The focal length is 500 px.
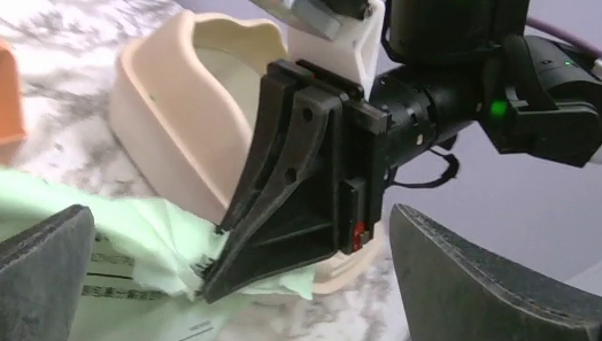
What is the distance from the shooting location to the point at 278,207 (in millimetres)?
255

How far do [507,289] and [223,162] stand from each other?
40.5cm

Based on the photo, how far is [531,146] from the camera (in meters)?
0.305

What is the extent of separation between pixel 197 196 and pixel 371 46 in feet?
0.982

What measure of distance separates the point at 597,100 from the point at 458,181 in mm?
544

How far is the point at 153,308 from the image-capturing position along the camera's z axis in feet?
0.752

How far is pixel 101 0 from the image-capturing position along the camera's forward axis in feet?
2.432

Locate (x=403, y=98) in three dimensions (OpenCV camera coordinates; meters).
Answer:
(0.057, -0.041, 0.284)

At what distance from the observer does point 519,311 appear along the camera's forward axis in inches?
3.10

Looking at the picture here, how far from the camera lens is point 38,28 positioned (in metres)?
0.594

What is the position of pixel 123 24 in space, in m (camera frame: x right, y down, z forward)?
(-0.273, -0.224, 0.738)

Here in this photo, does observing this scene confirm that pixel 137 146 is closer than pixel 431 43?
No

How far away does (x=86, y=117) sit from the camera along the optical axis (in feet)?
1.791

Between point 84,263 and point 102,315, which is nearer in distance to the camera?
point 84,263

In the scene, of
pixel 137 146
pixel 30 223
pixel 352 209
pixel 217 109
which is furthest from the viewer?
pixel 137 146

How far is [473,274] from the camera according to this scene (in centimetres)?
9.5

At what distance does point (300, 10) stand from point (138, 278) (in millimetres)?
135

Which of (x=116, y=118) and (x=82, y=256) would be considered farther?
(x=116, y=118)

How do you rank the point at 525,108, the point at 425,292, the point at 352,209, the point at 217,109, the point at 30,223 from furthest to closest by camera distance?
1. the point at 217,109
2. the point at 525,108
3. the point at 352,209
4. the point at 30,223
5. the point at 425,292

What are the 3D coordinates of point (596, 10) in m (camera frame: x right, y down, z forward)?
(0.404, -0.220, 0.700)

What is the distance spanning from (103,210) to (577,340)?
0.468ft

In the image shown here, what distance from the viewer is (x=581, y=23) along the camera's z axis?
71.1cm

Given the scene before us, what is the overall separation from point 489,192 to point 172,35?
1.855 feet
